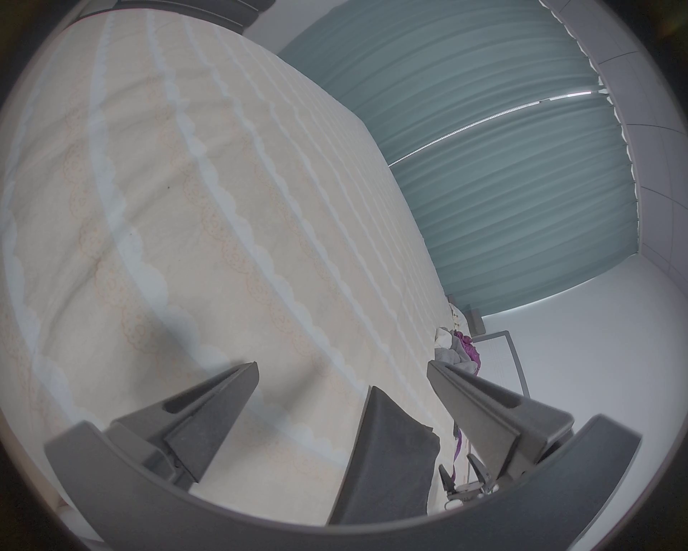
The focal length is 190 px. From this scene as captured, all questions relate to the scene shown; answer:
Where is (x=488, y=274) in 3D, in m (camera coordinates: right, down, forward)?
(1.327, -0.010, 1.437)

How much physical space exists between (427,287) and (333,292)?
60.8 cm

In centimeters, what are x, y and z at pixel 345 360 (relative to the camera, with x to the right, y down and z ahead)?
(0.3, 8.8, 18.5)

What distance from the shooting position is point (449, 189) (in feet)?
4.110

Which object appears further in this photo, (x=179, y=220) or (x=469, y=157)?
(x=469, y=157)

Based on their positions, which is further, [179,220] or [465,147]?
[465,147]

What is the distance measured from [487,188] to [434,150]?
0.504 m

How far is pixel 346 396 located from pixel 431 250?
1.629 metres

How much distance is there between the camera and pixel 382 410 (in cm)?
18.2

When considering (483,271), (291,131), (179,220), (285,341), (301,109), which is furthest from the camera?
(483,271)

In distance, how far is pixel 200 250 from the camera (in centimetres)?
10.1

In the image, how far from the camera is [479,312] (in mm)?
1627

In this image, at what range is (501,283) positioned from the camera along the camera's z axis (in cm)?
141.2

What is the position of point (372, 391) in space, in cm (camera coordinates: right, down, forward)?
(3.5, 13.7, 19.8)

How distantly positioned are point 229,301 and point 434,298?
82.4cm

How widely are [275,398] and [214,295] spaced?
0.081m

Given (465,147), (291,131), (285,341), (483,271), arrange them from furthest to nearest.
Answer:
(483,271) → (465,147) → (291,131) → (285,341)

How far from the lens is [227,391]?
6.2 centimetres

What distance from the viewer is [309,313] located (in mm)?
166

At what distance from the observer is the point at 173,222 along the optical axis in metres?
0.089

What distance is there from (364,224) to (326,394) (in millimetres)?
287

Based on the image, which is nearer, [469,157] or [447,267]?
[469,157]

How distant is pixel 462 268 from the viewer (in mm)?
1515
